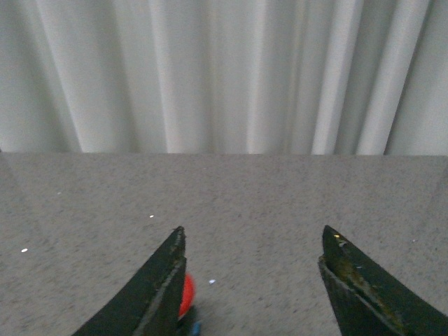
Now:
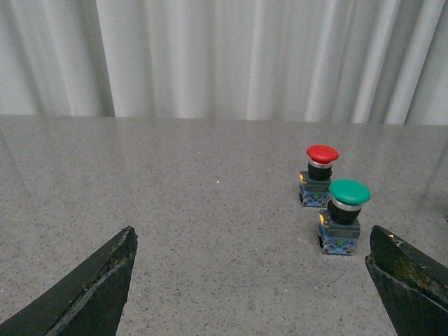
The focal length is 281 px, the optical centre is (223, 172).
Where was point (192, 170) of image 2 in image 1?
[25, 272]
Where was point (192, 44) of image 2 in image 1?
[81, 65]
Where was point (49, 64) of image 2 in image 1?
out of view
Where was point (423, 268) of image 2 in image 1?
on the gripper
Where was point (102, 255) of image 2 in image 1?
on the gripper
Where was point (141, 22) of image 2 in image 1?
[10, 37]
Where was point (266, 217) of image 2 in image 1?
out of view
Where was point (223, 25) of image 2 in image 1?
[122, 38]
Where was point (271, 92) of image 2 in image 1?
[197, 125]
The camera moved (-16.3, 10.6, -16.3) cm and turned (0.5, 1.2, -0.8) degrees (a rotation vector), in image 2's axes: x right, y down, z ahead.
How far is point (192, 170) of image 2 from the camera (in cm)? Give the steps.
Same point in image 1: (25, 272)
Lens distortion: small
Corrected for the turn = (25, 272) rotated by (-0.5, -1.2, 0.8) degrees = (14, 273)
Disparity in x = 14 - 192 = -178 px
Pixels from centre = 14 - 223 = -209 px
Depth = (focal length · move right - pixels from centre · move ahead) / disparity = (281 · (-16.3) - (-209) · (-16.3)) / (-178) = (-4580.3 - 3406.7) / (-178) = -7987 / (-178) = 44.9 cm
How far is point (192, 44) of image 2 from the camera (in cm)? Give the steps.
Same point in image 1: (81, 65)
Lens distortion: small
Corrected for the turn = (81, 65) rotated by (-0.5, -1.2, 0.8) degrees = (76, 65)
Disparity in x = 76 - 192 = -116 px
Pixels from centre = 76 - 223 = -147 px
Depth = (focal length · move right - pixels from centre · move ahead) / disparity = (281 · (-16.3) - (-147) · (-16.3)) / (-116) = (-4580.3 - 2396.1) / (-116) = -6976.4 / (-116) = 60.1 cm
